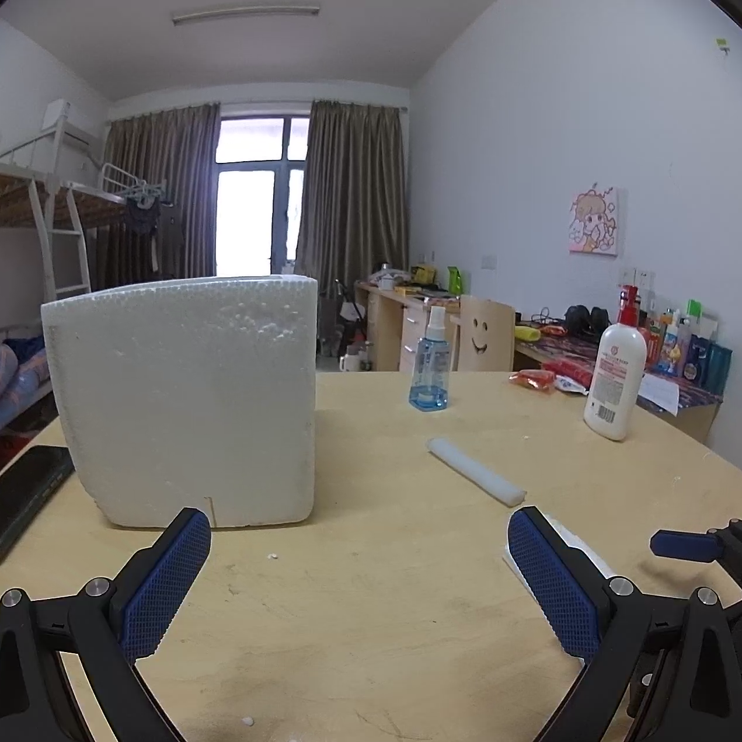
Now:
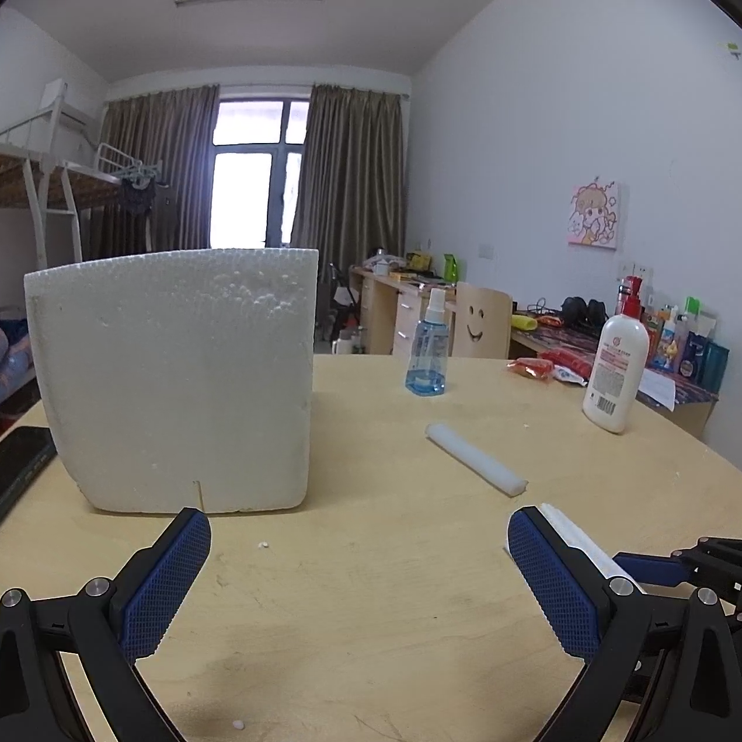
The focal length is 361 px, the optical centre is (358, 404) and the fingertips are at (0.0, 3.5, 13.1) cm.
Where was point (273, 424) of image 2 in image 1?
[280, 443]
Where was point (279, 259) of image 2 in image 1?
[281, 290]
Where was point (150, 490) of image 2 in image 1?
[164, 505]
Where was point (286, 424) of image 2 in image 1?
[292, 442]
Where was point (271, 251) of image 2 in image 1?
[273, 281]
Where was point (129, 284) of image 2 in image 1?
[142, 315]
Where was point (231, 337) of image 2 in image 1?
[238, 364]
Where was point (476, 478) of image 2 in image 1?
[476, 489]
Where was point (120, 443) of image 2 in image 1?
[136, 462]
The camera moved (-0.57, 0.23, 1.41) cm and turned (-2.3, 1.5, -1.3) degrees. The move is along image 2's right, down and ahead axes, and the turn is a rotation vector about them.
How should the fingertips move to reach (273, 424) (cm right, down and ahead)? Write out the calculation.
Same point in image 1: (280, 443)
Lens distortion: small
With the camera's turn undone = (280, 443) rotated by (2.3, -1.5, 1.3) degrees = (270, 427)
Disparity in x = 270 - 273 = -3 px, too small to triangulate
Depth by eye ≈ 20.1 cm
Right of the camera = (x - centre x) × depth / focal length = (273 - 358) × 20.1 / 361 = -4.7 cm
Down from the camera = (y - centre y) × depth / focal length = (424 - 404) × 20.1 / 361 = 1.1 cm
From the fingertips = (right, down, depth) - fingertips = (-4.7, 1.1, 20.1) - (0.0, 3.5, 13.1) = (-4.7, -2.4, 7.0) cm
Would the fingertips close on that exact spot? no
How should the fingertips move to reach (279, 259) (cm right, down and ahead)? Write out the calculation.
Same point in image 1: (281, 290)
Lens distortion: too large to triangulate
Depth by eye ≈ 16.4 cm
Right of the camera ≈ -3.9 cm
Down from the camera ≈ -7.1 cm
From the fingertips = (right, down, depth) - fingertips = (-3.9, -7.1, 16.4) - (0.0, 3.5, 13.1) = (-3.9, -10.6, 3.3) cm
Would the fingertips close on that exact spot? no
